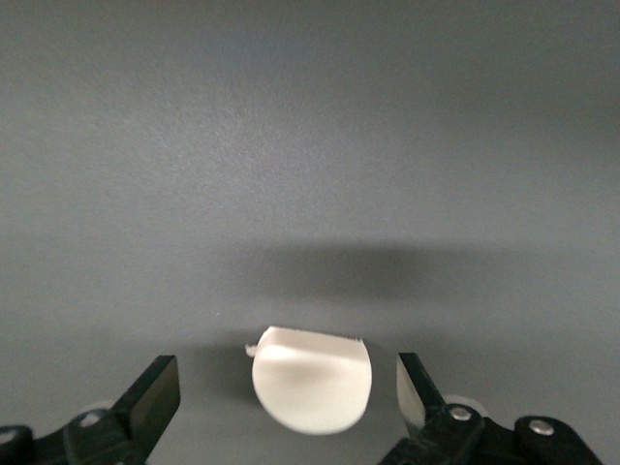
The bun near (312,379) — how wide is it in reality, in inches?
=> Approx. 2.4 in.
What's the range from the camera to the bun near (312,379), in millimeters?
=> Approx. 190 mm.
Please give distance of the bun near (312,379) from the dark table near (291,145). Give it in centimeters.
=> Approx. 12.2 cm.
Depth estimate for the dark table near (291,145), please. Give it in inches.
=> Approx. 8.0 in.
